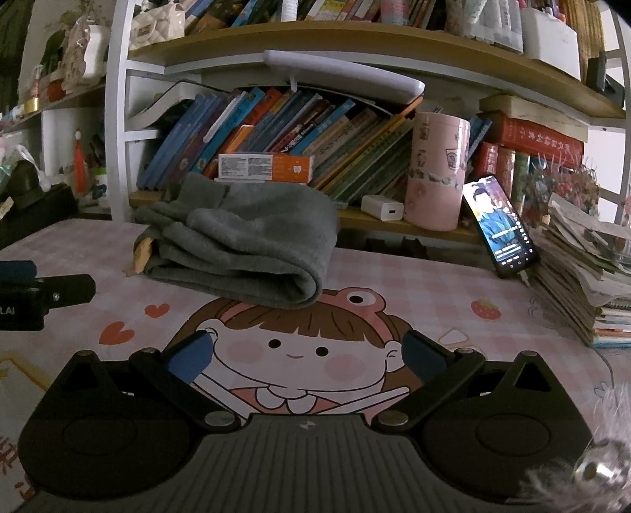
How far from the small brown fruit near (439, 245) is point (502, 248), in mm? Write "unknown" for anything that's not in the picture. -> unknown
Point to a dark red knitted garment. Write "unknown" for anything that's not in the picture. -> unknown
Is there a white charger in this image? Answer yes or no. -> yes
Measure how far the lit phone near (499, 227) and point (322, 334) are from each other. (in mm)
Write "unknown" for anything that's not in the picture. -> 318 mm
